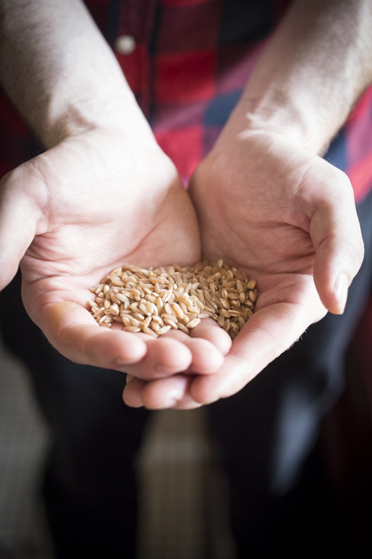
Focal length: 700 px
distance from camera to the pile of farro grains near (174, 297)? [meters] Estimated at 0.409 m.
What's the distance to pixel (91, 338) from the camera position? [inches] Pixel (91, 338) sits about 13.7 in away.
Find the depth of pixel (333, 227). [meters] It's roughly 0.357 m from the lens.
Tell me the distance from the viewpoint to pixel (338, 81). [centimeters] 44.8 cm from the camera.
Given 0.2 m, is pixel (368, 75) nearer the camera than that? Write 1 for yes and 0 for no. 0
